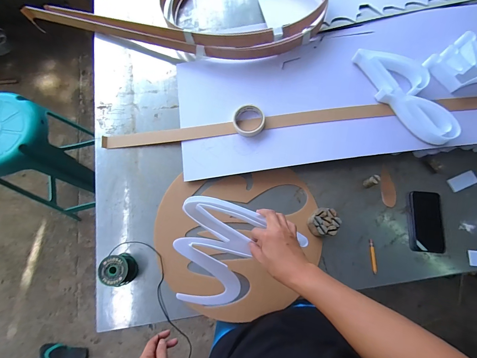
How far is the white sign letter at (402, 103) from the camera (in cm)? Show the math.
Edges: (381, 51), (441, 145)
Physical size parallel to the image plane: about 31.3 cm
Size in pixels = sqrt((441 - 381)^2 + (145 - 51)^2) = 112 px
Focal length: about 250 px
Depth = focal length * physical size / size in pixels = 250 * 31.3 / 112 = 69.9 cm
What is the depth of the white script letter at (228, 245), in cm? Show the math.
Edges: (228, 201), (201, 305)
Physical size parallel to the image plane: about 22.4 cm
Size in pixels = sqrt((228 - 201)^2 + (305 - 201)^2) = 107 px
Depth = focal length * physical size / size in pixels = 250 * 22.4 / 107 = 52.3 cm
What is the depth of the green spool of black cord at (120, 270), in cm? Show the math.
Edges: (97, 270), (138, 269)
Physical size parallel to the image plane: about 10.2 cm
Size in pixels = sqrt((138 - 97)^2 + (270 - 269)^2) = 41 px
Depth = focal length * physical size / size in pixels = 250 * 10.2 / 41 = 62.2 cm
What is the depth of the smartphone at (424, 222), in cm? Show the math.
Edges: (425, 191), (427, 252)
Physical size parallel to the image plane: about 16.6 cm
Size in pixels = sqrt((427 - 425)^2 + (252 - 191)^2) = 61 px
Depth = focal length * physical size / size in pixels = 250 * 16.6 / 61 = 68.0 cm
